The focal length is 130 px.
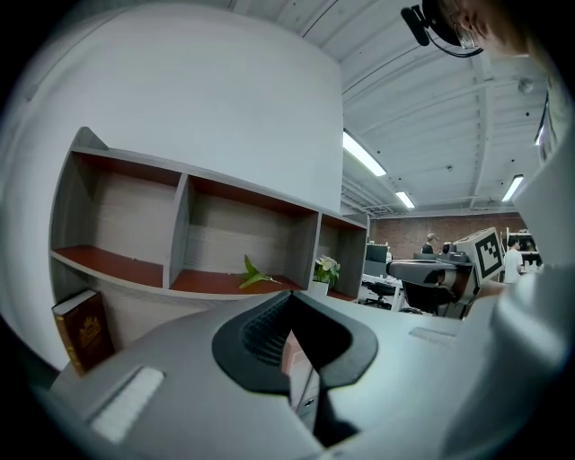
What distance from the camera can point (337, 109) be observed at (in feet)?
2.076

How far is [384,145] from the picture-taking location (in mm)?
1753

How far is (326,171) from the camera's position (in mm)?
554

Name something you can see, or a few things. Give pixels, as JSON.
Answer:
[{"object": "pink binder", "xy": [292, 353]}]

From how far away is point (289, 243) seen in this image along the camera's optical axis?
0.434 metres

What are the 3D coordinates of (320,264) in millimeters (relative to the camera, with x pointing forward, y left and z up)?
(396, -93, -116)

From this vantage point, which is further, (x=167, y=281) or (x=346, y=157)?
(x=346, y=157)

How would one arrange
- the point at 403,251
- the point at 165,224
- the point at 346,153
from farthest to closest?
the point at 403,251 > the point at 346,153 > the point at 165,224

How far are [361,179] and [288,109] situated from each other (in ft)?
9.920

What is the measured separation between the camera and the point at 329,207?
557 millimetres

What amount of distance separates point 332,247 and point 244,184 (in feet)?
1.468

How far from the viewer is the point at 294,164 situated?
1.533 ft

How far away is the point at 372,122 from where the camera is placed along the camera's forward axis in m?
1.398

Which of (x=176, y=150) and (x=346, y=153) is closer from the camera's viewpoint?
(x=176, y=150)

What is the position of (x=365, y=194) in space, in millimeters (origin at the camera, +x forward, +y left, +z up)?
(3477, -2127, 897)

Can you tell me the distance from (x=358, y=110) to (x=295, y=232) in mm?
1913

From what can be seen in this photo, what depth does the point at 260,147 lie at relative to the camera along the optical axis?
0.401m

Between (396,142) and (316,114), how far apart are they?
6.618 ft
